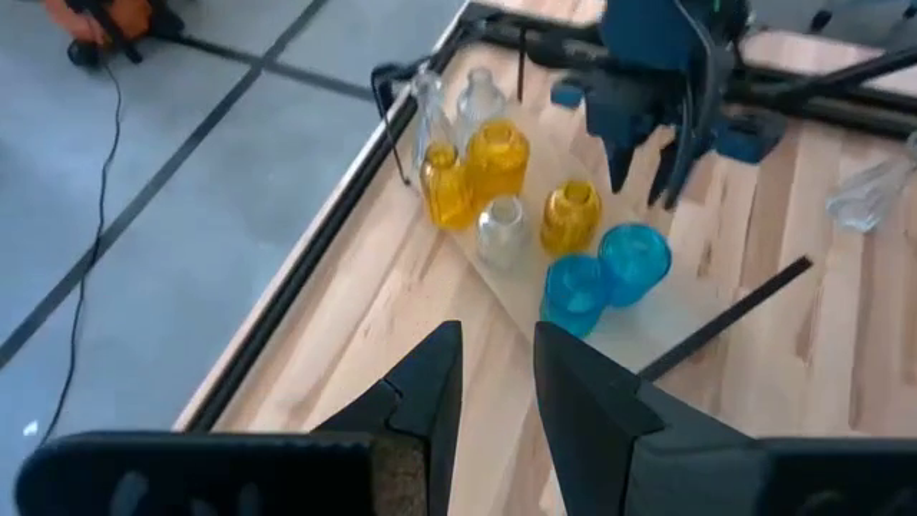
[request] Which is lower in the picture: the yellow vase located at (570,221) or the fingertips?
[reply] In the picture, the fingertips appear lower than the yellow vase located at (570,221).
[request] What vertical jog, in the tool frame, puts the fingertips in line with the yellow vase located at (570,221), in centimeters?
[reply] The up/down move of the end effector in its own frame that lines it up with the yellow vase located at (570,221) is 7.2cm down.
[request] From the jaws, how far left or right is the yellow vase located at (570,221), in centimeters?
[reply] 10.4cm to the right to line up with the yellow vase located at (570,221).
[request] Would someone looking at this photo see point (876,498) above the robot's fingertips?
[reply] No.
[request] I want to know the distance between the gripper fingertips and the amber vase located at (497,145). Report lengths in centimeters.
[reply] 42.2cm from the fingertips.
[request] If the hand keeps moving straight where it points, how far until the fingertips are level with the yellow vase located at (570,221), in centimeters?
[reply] 37.9cm ahead.
